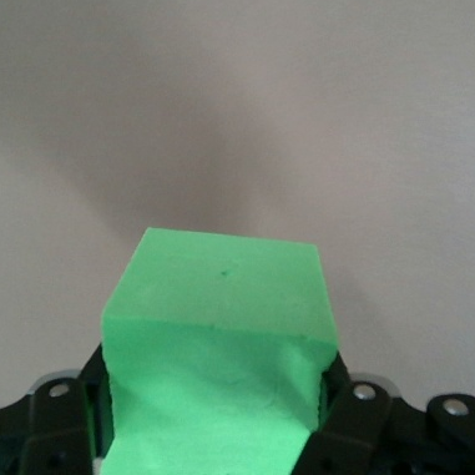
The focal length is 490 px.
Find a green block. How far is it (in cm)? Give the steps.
Position in the image: (220, 340)
Edge pixels: (104, 351), (335, 351)
Apparent size = 335 - 104 = 231 px
Real size ~ 5.9 cm
Distance = focal length * real size / apparent size = 490 * 5.9 / 231 = 12.5 cm
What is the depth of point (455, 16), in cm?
21.5
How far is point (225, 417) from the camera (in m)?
0.13
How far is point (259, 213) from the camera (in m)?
0.25
